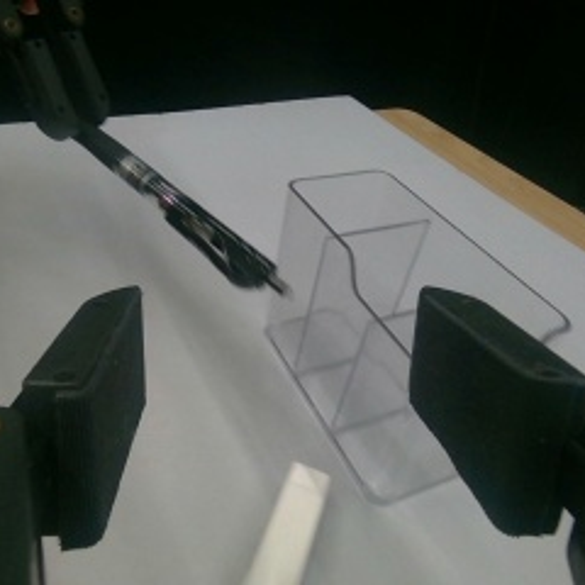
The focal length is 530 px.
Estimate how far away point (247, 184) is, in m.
0.47
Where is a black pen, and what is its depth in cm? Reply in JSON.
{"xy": [215, 240], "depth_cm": 19.2}
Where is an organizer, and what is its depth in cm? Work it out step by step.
Location: (371, 247)
Opposite edges: (311, 405), (455, 226)
Span in pixels = √((455 - 311)² + (405 - 226)²) = 230 px
True span ≈ 11.4 cm
Depth = focal length × true span / span in pixels = 530 × 11.4 / 230 = 26.3 cm
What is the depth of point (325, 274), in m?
0.24
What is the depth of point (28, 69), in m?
0.22
